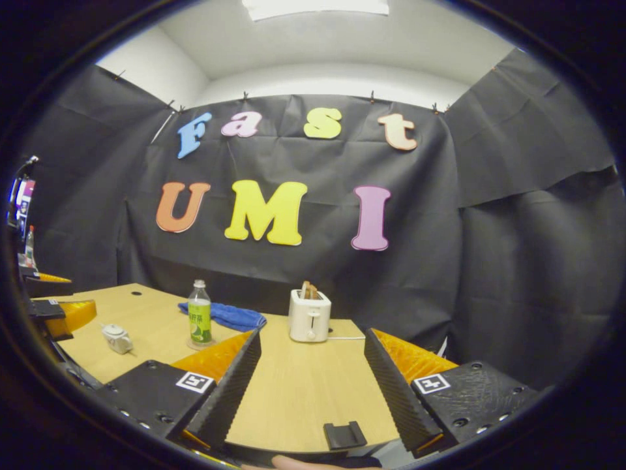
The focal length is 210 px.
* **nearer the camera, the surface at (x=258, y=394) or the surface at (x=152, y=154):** surface at (x=258, y=394)
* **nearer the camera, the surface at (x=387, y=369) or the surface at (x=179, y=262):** surface at (x=387, y=369)
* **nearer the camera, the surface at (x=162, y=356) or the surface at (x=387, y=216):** surface at (x=162, y=356)
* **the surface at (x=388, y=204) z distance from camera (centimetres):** 88.6
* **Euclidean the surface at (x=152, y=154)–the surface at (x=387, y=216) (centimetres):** 158.8
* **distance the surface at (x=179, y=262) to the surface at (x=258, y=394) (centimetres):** 85.4
